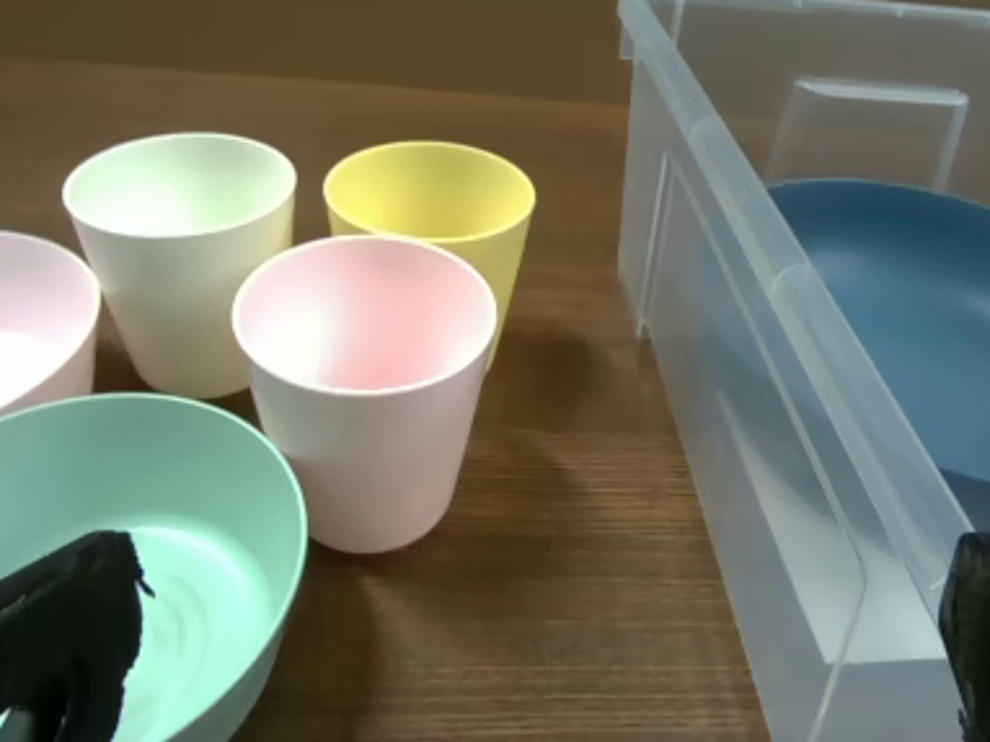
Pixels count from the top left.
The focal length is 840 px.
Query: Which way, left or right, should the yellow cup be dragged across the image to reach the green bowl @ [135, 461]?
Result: Left
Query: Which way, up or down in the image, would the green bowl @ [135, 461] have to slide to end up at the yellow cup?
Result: Up
